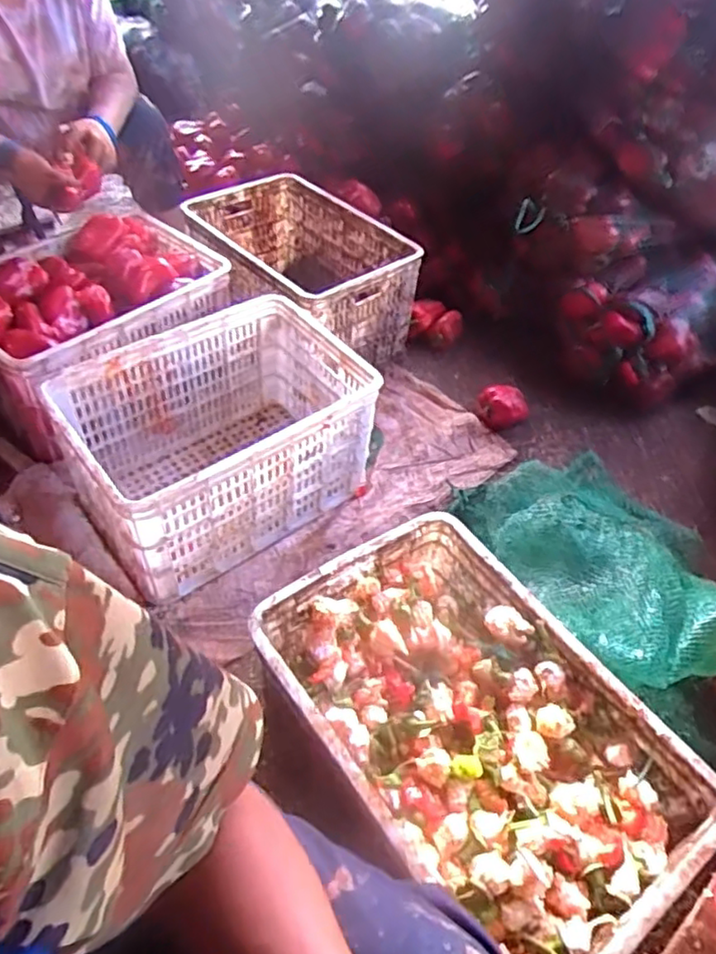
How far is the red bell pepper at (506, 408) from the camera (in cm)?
149.9
